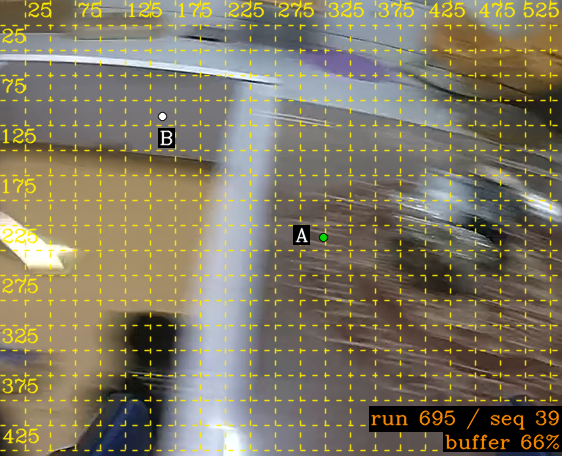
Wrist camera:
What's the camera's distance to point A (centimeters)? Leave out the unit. 43.7
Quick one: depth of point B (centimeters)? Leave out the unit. 47.1
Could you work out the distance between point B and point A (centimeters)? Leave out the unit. 19.8
